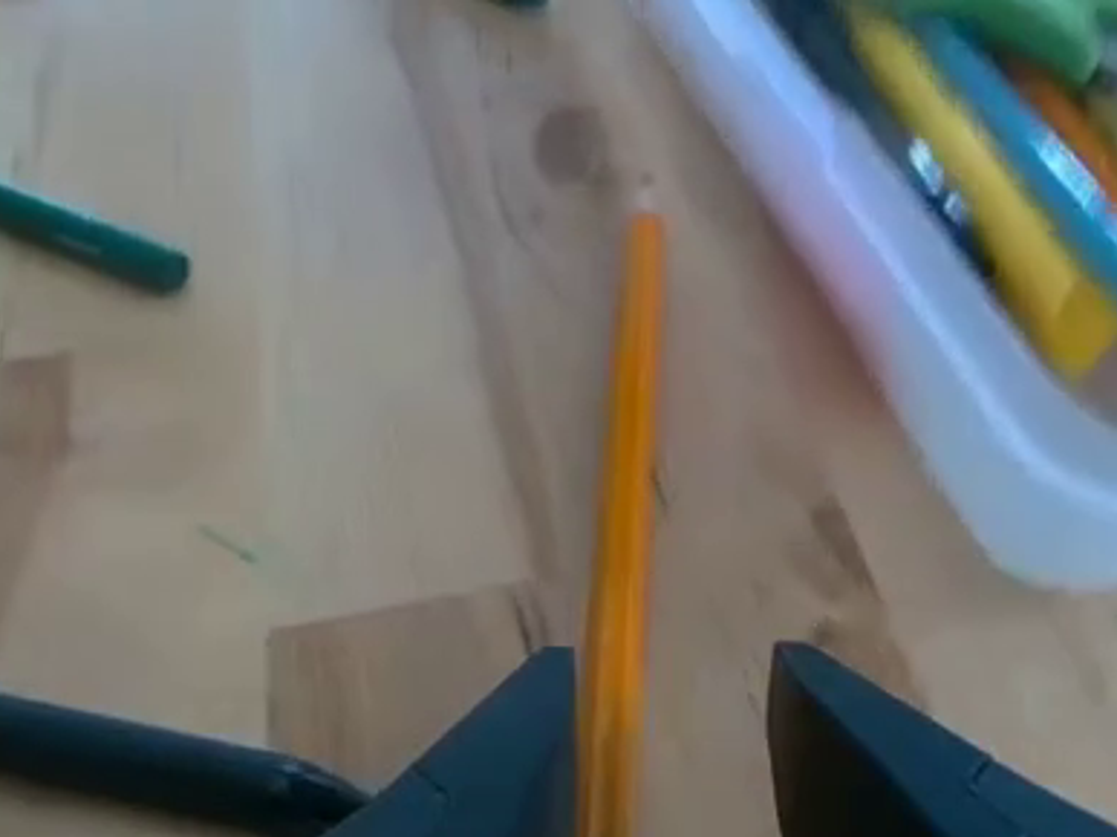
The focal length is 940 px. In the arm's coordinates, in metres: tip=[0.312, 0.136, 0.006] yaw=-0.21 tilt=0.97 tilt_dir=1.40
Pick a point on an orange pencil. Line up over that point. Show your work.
Orange pencil: pixel (610, 691)
Going straight down, the gripper lands at: (670, 733)
Offset right in the image ~ -0.007 m
Offset up in the image ~ 0.005 m
Image right, in the arm's axes = (cos(yaw), sin(yaw)) = (cos(-0.21), sin(-0.21)) = (0.978, -0.208)
Image up, in the arm's axes = (-sin(yaw), cos(yaw)) = (0.208, 0.978)
Move = offset right * image right + offset up * image up = -0.007 * (0.978, -0.208) + 0.005 * (0.208, 0.978) = (-0.006, 0.006) m
Goal = tip + move = (0.312, 0.136) + (-0.006, 0.006) = (0.306, 0.142) m
Length of the move = sqrt((-0.006)**2 + 0.006**2) = 0.008 m
Lined up before the move (within 0.02 m)? 0.008 < 0.02, so yes
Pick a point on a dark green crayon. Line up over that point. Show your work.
Dark green crayon: pixel (148, 264)
Going straight down, the gripper lands at: (670, 733)
Offset right in the image ~ -0.089 m
Offset up in the image ~ 0.088 m
Image right, in the arm's axes = (cos(yaw), sin(yaw)) = (cos(-0.21), sin(-0.21)) = (0.978, -0.208)
Image up, in the arm's axes = (-sin(yaw), cos(yaw)) = (0.208, 0.978)
Move = offset right * image right + offset up * image up = -0.089 * (0.978, -0.208) + 0.088 * (0.208, 0.978) = (-0.069, 0.105) m
Goal = tip + move = (0.312, 0.136) + (-0.069, 0.105) = (0.243, 0.241) m
Length of the move = sqrt((-0.069)**2 + 0.105**2) = 0.126 m
Lined up before the move (within 0.02 m)? 0.126 >= 0.02, so no
